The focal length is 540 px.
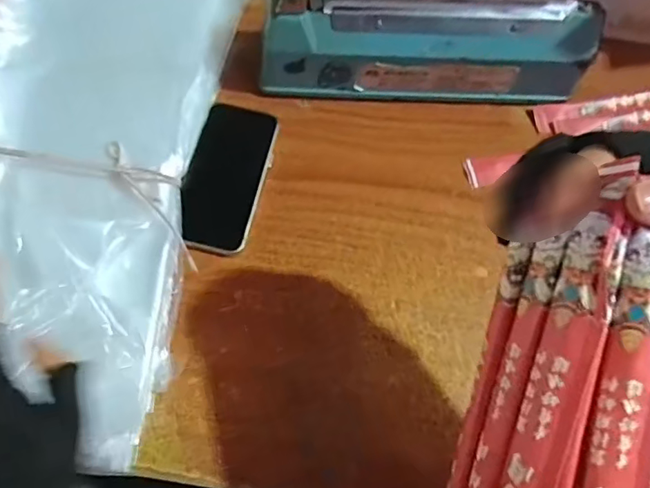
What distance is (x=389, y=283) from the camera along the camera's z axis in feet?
1.589

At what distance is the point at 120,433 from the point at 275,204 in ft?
0.788

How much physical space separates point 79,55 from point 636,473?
541 millimetres

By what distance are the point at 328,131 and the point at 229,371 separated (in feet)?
0.818

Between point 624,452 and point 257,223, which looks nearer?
point 624,452

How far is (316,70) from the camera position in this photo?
1.690 ft

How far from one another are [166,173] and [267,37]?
5.96 inches

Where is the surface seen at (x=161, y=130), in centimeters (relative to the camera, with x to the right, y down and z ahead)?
(-14.9, -10.3, 48.5)

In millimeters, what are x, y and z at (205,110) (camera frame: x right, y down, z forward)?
(-115, -126, 513)

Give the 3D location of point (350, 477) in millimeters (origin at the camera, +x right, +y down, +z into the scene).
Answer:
(20, 188, 422)

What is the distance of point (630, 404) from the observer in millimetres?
237

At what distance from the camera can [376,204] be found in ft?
1.686

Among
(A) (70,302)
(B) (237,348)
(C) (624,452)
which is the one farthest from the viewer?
(B) (237,348)

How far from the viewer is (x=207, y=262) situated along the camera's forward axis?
46.8 cm

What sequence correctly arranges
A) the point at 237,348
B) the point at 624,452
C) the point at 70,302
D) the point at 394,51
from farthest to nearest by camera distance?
the point at 394,51, the point at 237,348, the point at 70,302, the point at 624,452

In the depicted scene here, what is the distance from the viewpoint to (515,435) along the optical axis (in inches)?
10.11

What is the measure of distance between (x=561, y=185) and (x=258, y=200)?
30.0 centimetres

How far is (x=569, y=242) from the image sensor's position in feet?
0.814

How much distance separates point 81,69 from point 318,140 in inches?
9.31

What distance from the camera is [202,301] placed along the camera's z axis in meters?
0.460

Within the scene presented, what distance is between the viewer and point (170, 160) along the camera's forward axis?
0.476m

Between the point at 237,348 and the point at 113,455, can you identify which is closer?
the point at 113,455

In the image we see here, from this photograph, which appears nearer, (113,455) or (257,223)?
(113,455)
